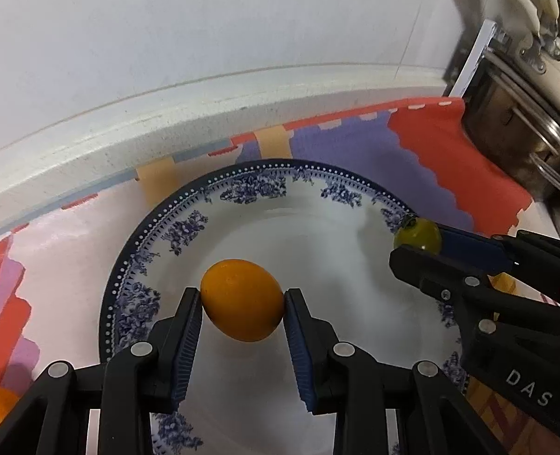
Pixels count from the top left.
I'm checking: the surface at 143,138 further than 40 centimeters from the camera? Reply YES or NO. NO.
Which is nearer to us in this shot, the surface at 311,21 or the surface at 172,41? The surface at 172,41.
which is deeper the surface at 387,36 or the surface at 240,291 The surface at 387,36.
What's the depth to the surface at 130,135? 14.6 centimeters.
Give me the depth of the surface at 166,7. 10.8 centimeters.
Judging from the image, how far is the surface at 240,291 from the surface at 143,138? 11.3 centimeters.
Say how far the surface at 130,135 is from the surface at 311,21. 14.7 centimeters.
Tell me the distance between the surface at 387,36 and the surface at 166,7. 20.3 centimeters.
